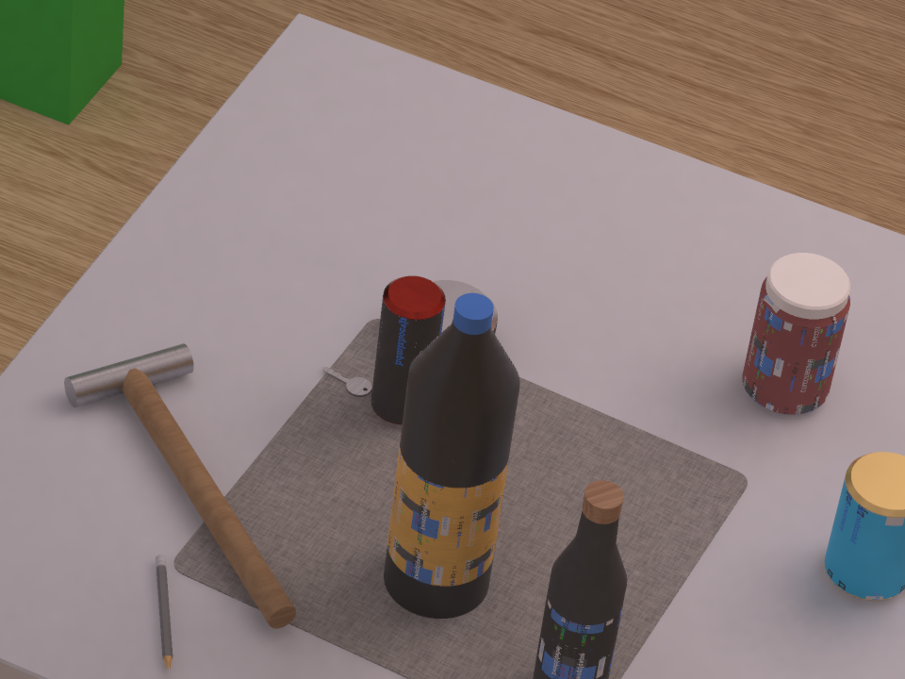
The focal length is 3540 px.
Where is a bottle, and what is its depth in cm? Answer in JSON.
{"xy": [585, 594], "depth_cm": 273.4}
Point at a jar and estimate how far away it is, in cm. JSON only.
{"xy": [797, 333], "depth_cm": 303.8}
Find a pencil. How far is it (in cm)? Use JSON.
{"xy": [164, 610], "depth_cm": 286.7}
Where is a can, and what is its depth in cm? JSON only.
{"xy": [403, 339], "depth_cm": 298.1}
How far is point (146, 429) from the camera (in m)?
3.009
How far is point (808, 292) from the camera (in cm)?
303.4
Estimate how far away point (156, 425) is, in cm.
299.4
